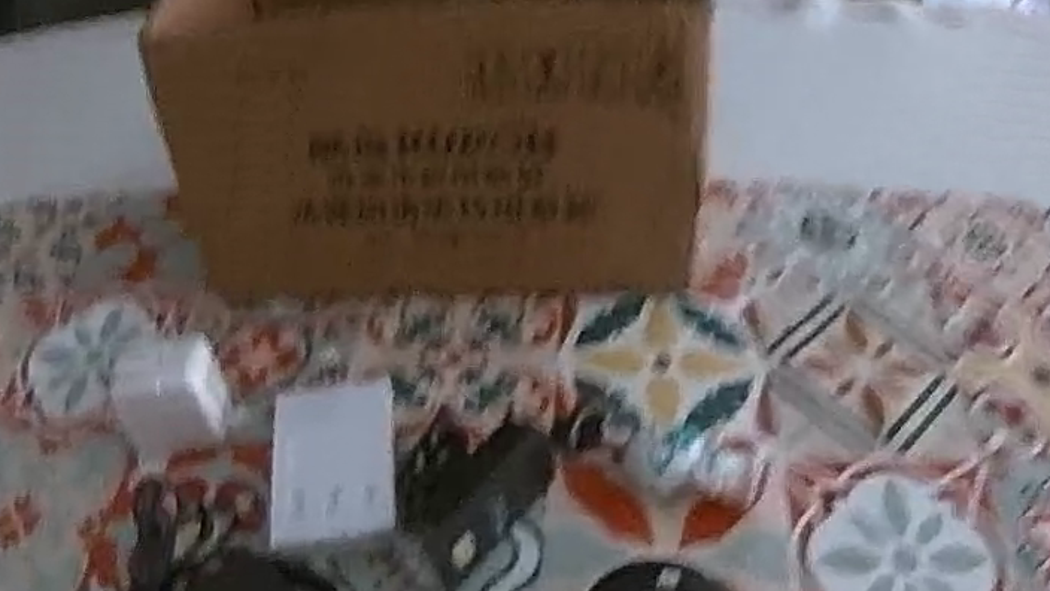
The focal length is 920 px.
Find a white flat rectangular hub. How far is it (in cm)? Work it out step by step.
Pixel: (333, 484)
Edge pixels: (270, 466), (394, 462)
Size in pixels = sqrt((394 - 270)^2 + (466 - 462)^2) = 124 px
Actual size: about 5.0 cm
Distance = focal length * actual size / size in pixels = 920 * 5.0 / 124 = 37.1 cm
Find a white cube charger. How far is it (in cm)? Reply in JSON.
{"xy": [170, 390], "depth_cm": 35.1}
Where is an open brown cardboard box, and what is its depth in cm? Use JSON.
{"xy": [431, 97], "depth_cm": 34.4}
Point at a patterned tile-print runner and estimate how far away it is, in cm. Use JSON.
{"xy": [1037, 470], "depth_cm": 35.2}
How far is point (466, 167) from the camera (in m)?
0.37
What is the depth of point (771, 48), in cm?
60.3
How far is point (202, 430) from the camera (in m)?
0.37
